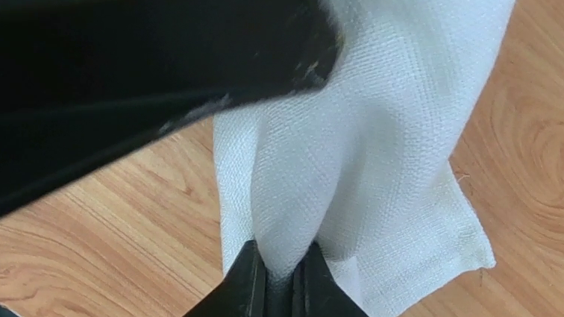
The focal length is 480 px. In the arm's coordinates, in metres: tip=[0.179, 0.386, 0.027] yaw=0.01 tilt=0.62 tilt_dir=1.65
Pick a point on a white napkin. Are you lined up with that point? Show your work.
White napkin: pixel (335, 174)
Spot straight below the gripper: (278, 240)
Offset right in the image ~ 0.016 m
Offset up in the image ~ 0.031 m
Image right, in the arm's axes = (cos(yaw), sin(yaw)) = (cos(0.01), sin(0.01)) = (1.000, 0.010)
Image up, in the arm's axes = (-sin(yaw), cos(yaw)) = (-0.010, 1.000)
Move = offset right * image right + offset up * image up = 0.016 * (1.000, 0.010) + 0.031 * (-0.010, 1.000) = (0.016, 0.031) m
New position = tip + move = (0.179, 0.386) + (0.016, 0.031) = (0.195, 0.417) m
Distance to move = sqrt(0.016**2 + 0.031**2) = 0.035 m
Lined up (within 0.02 m)? 0.035 >= 0.02, so no
